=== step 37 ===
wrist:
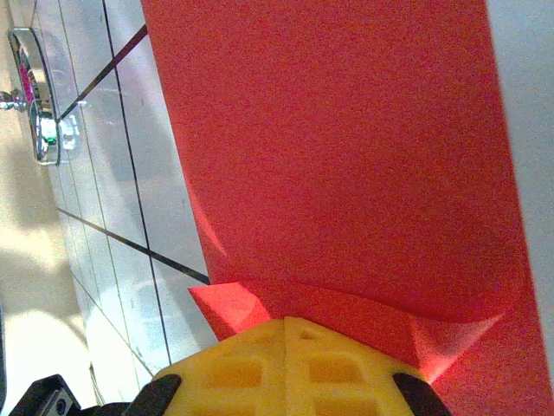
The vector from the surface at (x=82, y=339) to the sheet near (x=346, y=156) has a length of 68.1 centimeters.
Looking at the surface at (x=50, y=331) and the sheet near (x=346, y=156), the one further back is the surface at (x=50, y=331).
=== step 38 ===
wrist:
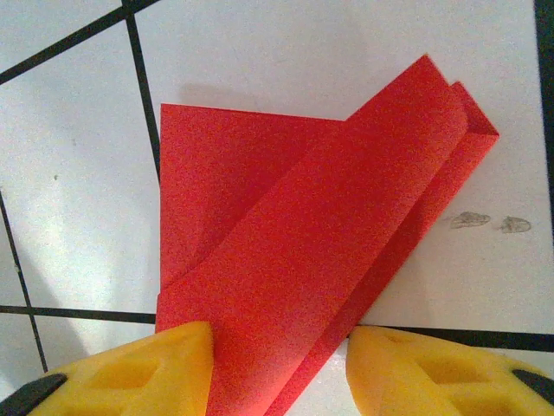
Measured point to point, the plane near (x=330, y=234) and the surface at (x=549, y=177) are 4.4 centimeters apart.
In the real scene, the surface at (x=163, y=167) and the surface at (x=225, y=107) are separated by 2.7 centimeters, point to point.
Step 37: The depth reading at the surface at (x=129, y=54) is 15.3 centimeters.
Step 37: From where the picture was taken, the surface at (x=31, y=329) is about 55.3 centimeters away.
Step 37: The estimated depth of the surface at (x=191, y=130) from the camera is 11.6 centimeters.
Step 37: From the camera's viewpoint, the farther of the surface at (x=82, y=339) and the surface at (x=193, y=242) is the surface at (x=82, y=339).
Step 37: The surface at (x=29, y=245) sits 54.2 centimeters from the camera.
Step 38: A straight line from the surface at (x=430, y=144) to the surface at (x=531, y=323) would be 4.4 centimeters long.
